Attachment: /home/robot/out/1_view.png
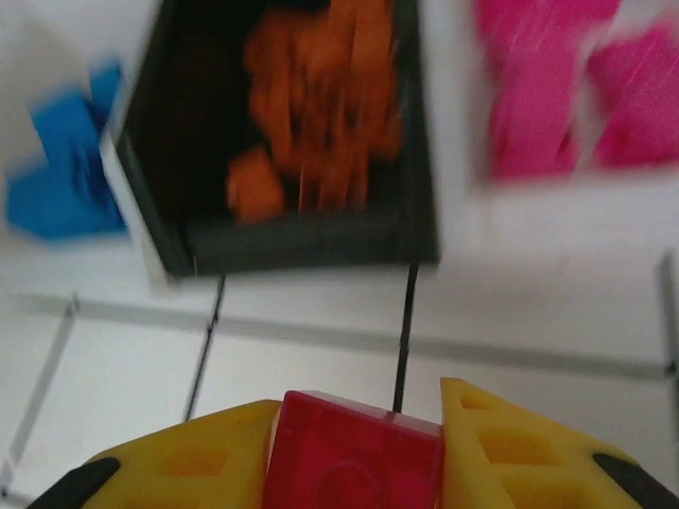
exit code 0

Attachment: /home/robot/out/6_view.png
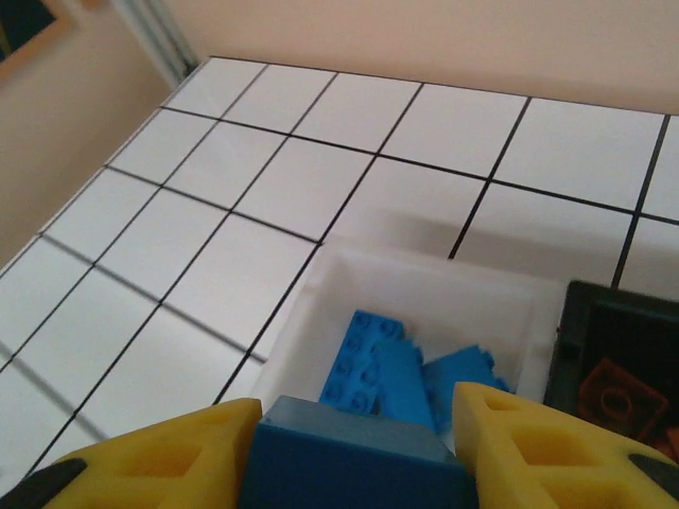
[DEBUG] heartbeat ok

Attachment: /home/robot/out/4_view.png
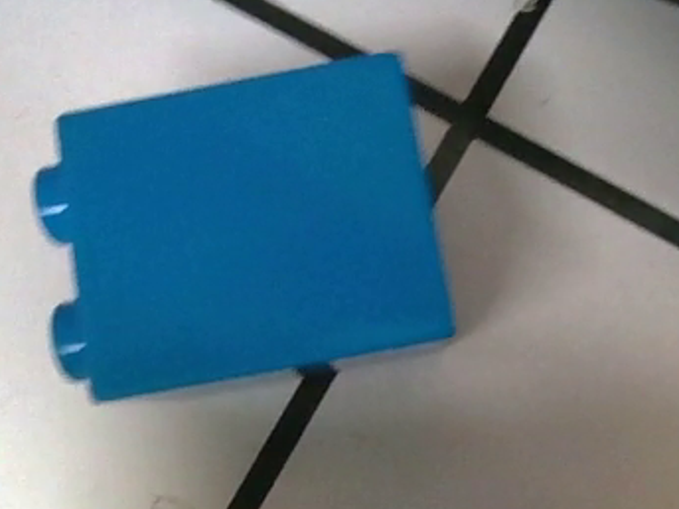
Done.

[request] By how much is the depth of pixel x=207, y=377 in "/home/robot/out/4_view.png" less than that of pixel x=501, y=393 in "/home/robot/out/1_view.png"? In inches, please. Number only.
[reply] 3.3
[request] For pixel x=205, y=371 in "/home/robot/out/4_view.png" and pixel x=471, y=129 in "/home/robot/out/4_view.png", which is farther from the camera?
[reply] pixel x=471, y=129 in "/home/robot/out/4_view.png"
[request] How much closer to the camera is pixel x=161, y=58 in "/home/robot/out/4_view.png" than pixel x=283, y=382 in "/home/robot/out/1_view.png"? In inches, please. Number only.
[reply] 2.8
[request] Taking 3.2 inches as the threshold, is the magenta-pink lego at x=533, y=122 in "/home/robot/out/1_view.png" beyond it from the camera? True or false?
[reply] true
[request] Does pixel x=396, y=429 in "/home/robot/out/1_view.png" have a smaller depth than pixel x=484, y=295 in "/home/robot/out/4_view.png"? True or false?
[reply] true
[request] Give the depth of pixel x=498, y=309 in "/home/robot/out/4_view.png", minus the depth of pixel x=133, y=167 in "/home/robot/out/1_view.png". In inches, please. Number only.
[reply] -2.1
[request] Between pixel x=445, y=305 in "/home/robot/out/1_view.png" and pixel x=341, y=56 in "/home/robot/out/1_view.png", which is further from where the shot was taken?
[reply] pixel x=341, y=56 in "/home/robot/out/1_view.png"
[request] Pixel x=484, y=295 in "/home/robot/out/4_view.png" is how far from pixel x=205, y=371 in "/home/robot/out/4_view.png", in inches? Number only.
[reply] 1.8
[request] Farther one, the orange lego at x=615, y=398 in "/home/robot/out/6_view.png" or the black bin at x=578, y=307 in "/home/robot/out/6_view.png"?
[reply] orange lego
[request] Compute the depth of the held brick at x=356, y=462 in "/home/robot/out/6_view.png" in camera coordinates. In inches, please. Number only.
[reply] 2.7
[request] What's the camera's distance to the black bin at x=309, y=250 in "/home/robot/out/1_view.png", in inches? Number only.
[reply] 6.6
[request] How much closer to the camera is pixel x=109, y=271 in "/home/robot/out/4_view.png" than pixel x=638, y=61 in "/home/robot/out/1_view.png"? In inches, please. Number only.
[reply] 3.6
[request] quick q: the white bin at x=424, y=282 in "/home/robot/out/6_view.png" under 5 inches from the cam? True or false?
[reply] false
